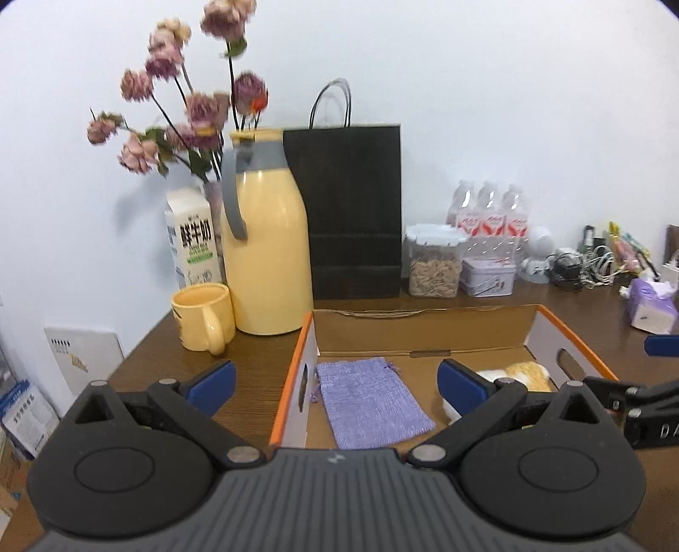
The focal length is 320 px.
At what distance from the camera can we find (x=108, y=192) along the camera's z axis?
647mm

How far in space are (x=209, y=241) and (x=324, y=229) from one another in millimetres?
213

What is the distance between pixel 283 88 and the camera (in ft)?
1.884

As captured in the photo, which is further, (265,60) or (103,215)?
(103,215)

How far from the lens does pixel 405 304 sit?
0.582 m

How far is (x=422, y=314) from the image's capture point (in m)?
0.399

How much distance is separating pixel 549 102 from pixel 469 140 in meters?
0.270

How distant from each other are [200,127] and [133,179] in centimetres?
36.9

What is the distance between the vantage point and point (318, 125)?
605 millimetres

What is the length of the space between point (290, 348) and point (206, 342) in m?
0.126

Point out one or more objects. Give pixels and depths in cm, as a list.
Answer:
- open cardboard box (424, 329): 40.6 cm
- black paper bag (354, 212): 56.4 cm
- yellow thermos jug (265, 251): 44.2 cm
- purple cloth pouch (374, 401): 32.9 cm

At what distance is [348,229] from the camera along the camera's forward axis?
1.885ft

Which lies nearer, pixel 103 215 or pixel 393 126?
pixel 393 126

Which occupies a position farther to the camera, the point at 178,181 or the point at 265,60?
the point at 178,181

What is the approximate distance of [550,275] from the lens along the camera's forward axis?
2.185ft

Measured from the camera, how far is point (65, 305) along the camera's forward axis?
763 millimetres

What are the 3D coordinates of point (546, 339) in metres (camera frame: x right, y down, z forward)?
(0.281, 0.075, 0.354)

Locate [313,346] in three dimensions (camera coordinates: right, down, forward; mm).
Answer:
(-30, 80, 396)
